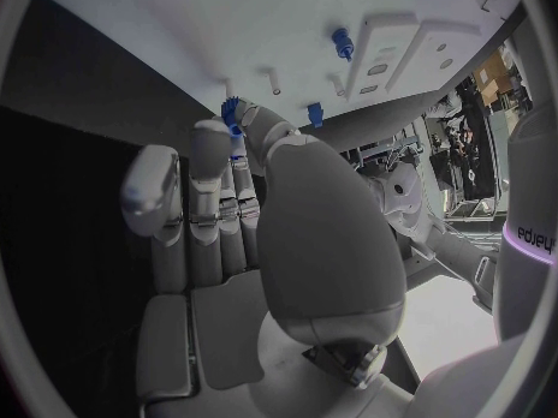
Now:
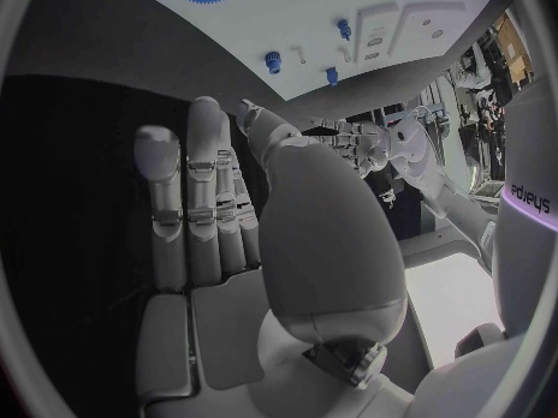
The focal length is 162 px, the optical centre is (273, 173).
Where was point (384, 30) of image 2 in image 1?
[393, 53]
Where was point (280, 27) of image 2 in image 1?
[239, 28]
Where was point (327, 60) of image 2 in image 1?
[311, 93]
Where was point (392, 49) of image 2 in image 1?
[393, 81]
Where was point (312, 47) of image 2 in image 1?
[290, 71]
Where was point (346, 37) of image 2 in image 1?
[347, 56]
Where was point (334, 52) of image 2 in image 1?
[322, 81]
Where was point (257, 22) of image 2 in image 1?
[197, 16]
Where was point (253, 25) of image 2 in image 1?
[189, 23]
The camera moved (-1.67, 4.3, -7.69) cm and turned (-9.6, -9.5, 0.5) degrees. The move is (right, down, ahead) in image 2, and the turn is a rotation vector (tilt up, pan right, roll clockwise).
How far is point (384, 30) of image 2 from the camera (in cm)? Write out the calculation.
In image 1: (393, 53)
Lens distortion: too large to triangulate
Estimated depth ~ 15.4 cm
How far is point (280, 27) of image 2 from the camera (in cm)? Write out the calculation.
In image 1: (239, 28)
Lens distortion: too large to triangulate
Estimated depth ~ 15.3 cm
